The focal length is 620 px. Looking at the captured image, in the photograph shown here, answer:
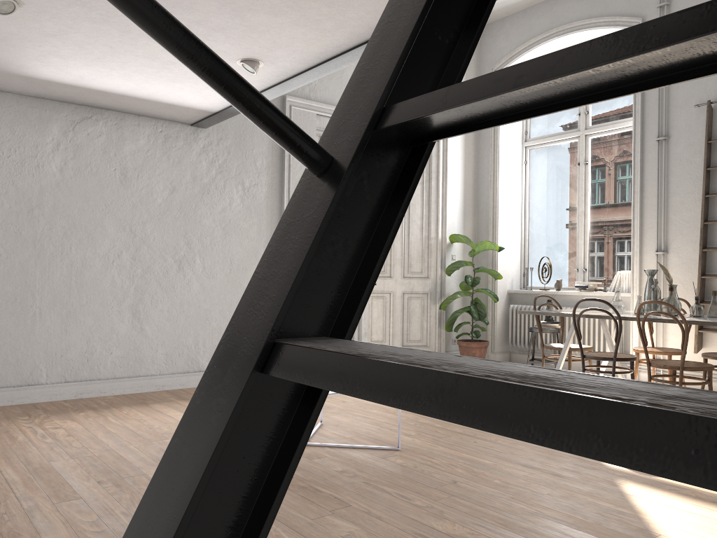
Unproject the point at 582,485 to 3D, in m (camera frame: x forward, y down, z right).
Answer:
(3.17, 1.07, 1.14)

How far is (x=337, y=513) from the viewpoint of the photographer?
2.72 m

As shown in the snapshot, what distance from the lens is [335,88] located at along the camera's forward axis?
6844mm

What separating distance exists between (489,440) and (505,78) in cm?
384

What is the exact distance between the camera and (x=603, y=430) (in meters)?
0.27

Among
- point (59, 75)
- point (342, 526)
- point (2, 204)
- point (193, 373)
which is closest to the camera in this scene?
point (342, 526)

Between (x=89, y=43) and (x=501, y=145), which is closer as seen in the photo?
(x=89, y=43)

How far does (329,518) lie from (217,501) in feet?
7.63

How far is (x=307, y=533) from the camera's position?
8.22 feet

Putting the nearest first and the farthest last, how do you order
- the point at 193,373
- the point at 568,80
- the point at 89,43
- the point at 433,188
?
the point at 568,80 → the point at 89,43 → the point at 193,373 → the point at 433,188

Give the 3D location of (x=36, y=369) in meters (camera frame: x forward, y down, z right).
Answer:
(5.02, 0.77, -2.61)

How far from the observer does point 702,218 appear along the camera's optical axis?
589 centimetres

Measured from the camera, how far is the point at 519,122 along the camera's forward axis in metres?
8.22

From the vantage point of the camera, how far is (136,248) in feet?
18.1

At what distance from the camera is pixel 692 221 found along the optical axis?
239 inches

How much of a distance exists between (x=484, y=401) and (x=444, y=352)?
7615 millimetres

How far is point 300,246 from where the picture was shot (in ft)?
1.79

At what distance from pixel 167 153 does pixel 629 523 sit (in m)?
4.73

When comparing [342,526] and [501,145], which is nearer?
[342,526]

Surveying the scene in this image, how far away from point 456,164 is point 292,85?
12.8ft

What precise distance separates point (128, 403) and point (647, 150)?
18.3 ft

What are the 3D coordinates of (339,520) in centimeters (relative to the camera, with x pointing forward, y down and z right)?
(264, 105, -8)

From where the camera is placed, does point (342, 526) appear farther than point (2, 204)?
No
